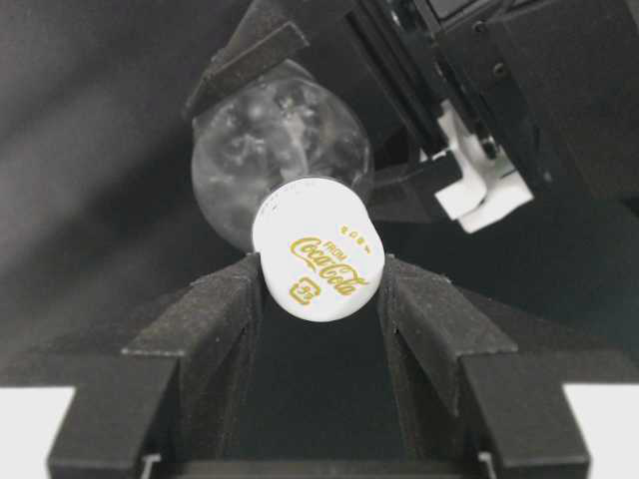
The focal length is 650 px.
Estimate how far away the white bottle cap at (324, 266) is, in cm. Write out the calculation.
True size ≈ 4.1 cm
Endpoints: (296, 179), (341, 318)
Size in pixels = √((341 - 296)² + (318 - 179)²) = 146 px
Depth = focal length · true size / size in pixels = 650 · 4.1 / 146 = 18.3 cm
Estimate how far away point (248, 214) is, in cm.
22.4
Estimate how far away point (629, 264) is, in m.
0.425
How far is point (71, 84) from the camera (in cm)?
32.8
